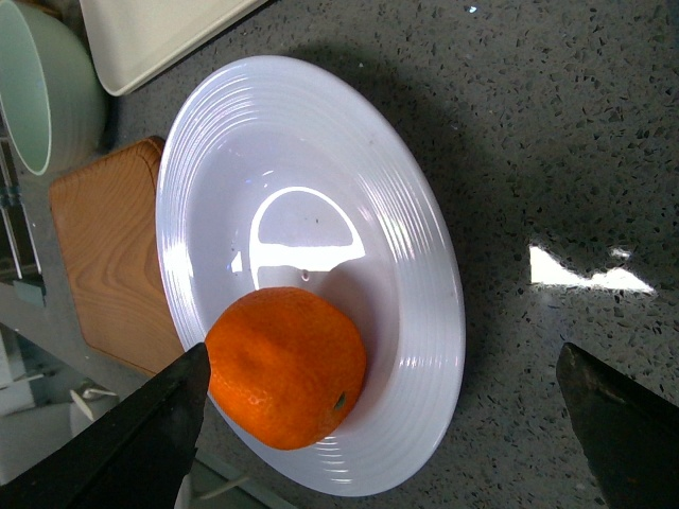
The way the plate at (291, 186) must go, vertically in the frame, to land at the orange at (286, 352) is down.
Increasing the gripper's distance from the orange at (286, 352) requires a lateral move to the right.
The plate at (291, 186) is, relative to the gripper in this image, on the left.
